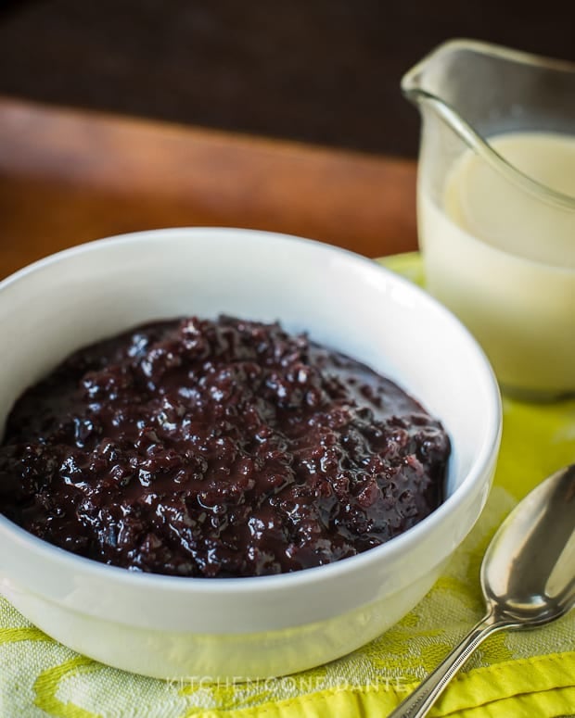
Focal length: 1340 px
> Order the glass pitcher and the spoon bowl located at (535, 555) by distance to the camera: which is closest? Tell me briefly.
The spoon bowl is nearer the lens.
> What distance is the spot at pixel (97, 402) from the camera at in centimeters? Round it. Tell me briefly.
About 33 centimeters from the camera.
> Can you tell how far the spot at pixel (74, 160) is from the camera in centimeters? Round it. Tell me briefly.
The depth is 46 centimeters.
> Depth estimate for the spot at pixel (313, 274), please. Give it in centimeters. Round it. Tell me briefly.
It's 37 centimeters away.
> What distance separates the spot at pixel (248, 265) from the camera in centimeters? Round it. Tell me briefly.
It's 37 centimeters away.
